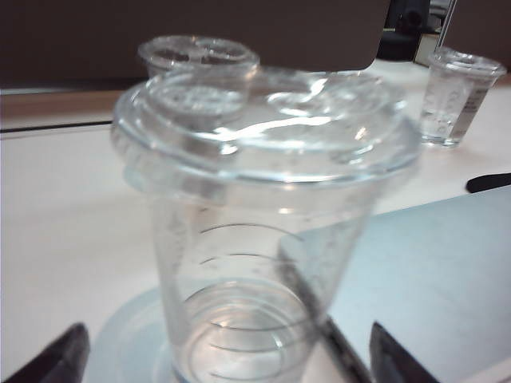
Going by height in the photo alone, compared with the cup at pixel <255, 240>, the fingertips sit lower.
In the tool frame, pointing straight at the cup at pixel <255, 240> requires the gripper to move down.
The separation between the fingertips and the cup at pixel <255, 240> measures 20 cm.
